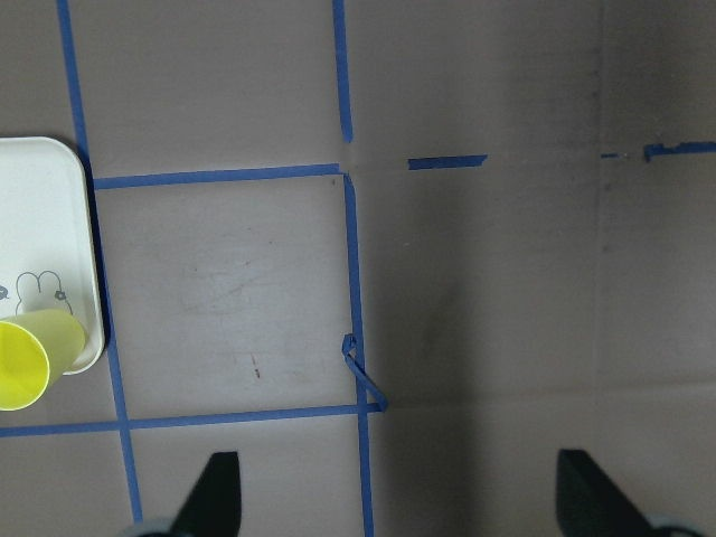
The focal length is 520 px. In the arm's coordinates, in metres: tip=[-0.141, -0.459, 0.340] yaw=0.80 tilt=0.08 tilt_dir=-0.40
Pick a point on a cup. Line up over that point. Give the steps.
Cup: pixel (43, 340)
Spot straight below the gripper: (363, 267)
Gap right in the picture ≈ -0.265 m
Gap up in the picture ≈ -0.044 m
Picture right, in the arm's axes = (cos(yaw), sin(yaw)) = (cos(0.80), sin(0.80)) = (0.697, 0.717)
Picture up, in the arm's axes = (-sin(yaw), cos(yaw)) = (-0.717, 0.697)
Move = gap right * picture right + gap up * picture up = -0.265 * (0.697, 0.717) + (-0.044) * (-0.717, 0.697) = (-0.153, -0.221) m
Goal = tip + move = (-0.141, -0.459) + (-0.153, -0.221) = (-0.294, -0.680) m
Length of the move = sqrt((-0.153)^2 + (-0.221)^2) = 0.269 m
Already lined up (within 0.02 m)? 0.269 >= 0.02, so no
